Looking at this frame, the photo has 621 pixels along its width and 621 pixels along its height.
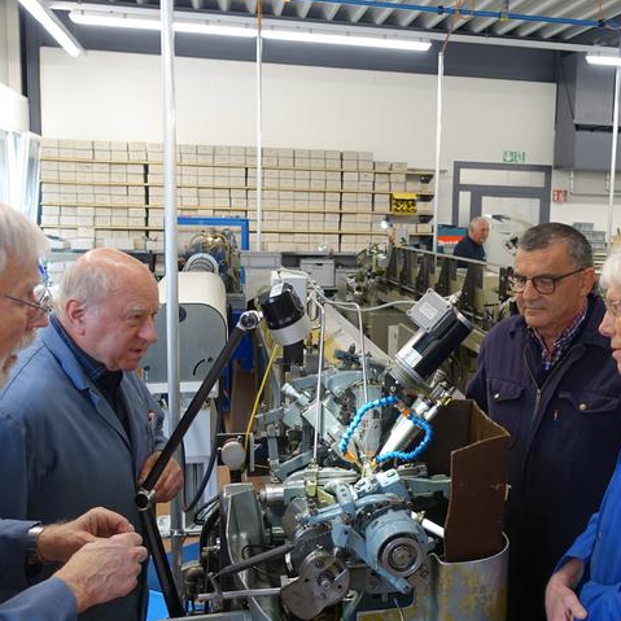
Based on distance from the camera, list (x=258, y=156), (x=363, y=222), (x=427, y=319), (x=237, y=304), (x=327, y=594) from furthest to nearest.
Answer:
(x=363, y=222)
(x=258, y=156)
(x=237, y=304)
(x=427, y=319)
(x=327, y=594)

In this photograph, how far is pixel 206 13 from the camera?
267 inches

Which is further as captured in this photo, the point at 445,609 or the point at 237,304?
the point at 237,304

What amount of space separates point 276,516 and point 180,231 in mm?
5440

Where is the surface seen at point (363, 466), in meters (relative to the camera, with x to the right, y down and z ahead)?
(0.11, 0.33, 1.33)

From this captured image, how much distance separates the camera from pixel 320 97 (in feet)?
27.0

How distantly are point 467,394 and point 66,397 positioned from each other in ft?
3.75

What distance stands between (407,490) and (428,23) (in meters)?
7.69

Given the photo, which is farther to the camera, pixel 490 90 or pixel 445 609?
pixel 490 90

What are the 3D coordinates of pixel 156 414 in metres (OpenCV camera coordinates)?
(-0.49, 0.33, 1.96)

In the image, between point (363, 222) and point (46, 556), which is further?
point (363, 222)

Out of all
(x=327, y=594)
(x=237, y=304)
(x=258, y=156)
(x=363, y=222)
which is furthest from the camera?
(x=363, y=222)

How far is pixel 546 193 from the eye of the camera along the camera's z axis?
8724mm

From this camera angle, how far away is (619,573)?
1.13m

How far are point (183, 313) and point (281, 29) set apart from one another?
4.09 m

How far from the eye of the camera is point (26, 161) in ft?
23.3

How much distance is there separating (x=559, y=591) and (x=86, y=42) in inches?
322

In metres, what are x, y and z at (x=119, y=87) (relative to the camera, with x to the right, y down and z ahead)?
(-2.36, -2.76, 7.80)

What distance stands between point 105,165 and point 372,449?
673 centimetres

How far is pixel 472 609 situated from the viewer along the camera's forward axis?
1167 millimetres

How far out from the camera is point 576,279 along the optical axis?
64.1 inches

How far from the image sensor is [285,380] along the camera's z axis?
7.37 ft

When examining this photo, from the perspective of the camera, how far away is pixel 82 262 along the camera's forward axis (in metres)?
1.45
